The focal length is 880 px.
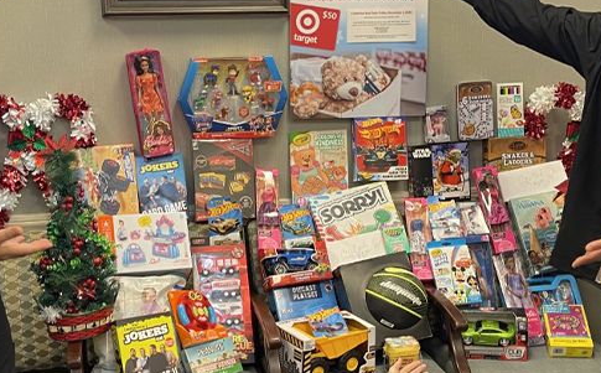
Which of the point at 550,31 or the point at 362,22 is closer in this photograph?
the point at 550,31

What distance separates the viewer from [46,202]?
2957 mm

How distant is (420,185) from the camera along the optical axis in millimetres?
3246

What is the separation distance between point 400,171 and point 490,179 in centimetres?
32

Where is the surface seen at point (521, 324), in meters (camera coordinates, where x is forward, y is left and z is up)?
(2.85, -0.71, -0.45)

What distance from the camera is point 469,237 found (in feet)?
10.2

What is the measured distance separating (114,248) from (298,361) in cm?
72

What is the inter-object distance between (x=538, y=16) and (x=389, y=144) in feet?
2.51

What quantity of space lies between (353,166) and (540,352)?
3.00ft

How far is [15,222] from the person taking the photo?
2954 millimetres

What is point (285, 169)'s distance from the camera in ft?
10.4

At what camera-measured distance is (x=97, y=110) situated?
9.75 feet

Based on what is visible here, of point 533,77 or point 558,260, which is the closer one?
point 558,260

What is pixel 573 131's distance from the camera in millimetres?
3206

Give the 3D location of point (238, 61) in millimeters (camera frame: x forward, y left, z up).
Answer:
(3036, 213, 424)

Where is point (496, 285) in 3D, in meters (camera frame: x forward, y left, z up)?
(3.10, -0.68, -0.35)

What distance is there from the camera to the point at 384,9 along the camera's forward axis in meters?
3.13

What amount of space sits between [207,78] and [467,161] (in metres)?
1.01

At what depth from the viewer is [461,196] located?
3.28 meters

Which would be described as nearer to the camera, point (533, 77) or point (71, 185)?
point (71, 185)

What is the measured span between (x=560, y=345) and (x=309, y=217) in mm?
929
